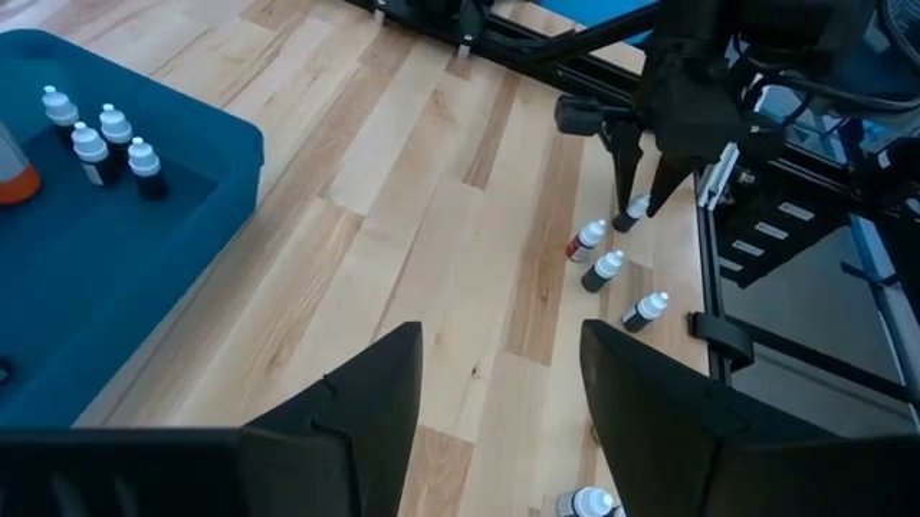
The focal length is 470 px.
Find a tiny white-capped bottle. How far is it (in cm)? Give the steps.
Pixel: (141, 157)
Edge pixels: (136, 137), (156, 198)
Size in pixels = sqrt((156 - 136)**2 + (198 - 137)**2) = 64 px
Real size ~ 4.6 cm
Depth = focal length * real size / size in pixels = 470 * 4.6 / 64 = 33.8 cm
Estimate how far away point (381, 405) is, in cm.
7.2
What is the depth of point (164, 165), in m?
0.36
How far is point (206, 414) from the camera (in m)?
0.28
